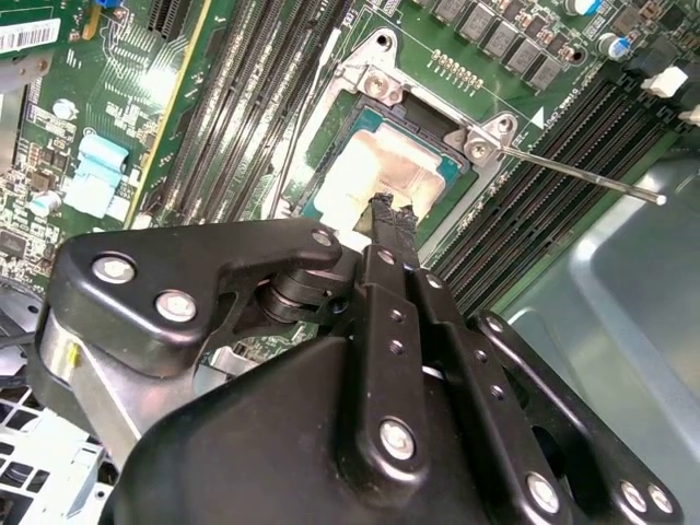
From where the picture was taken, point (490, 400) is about 8 centimetres away.
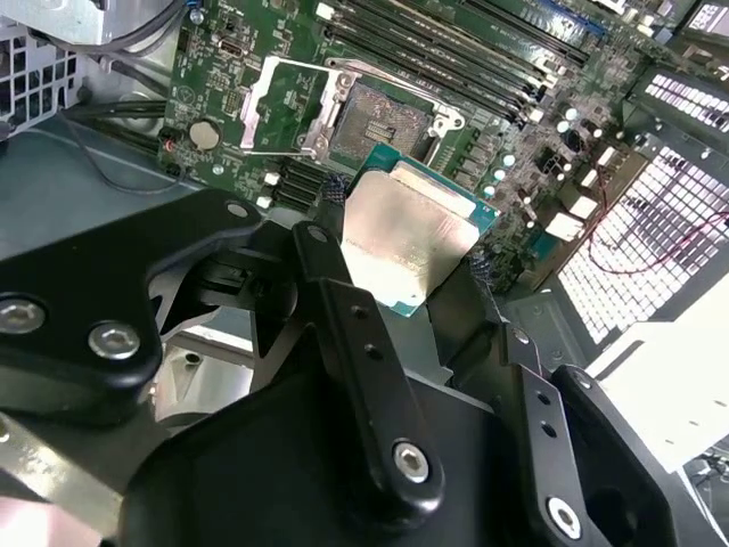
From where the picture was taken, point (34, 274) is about 7 centimetres away.
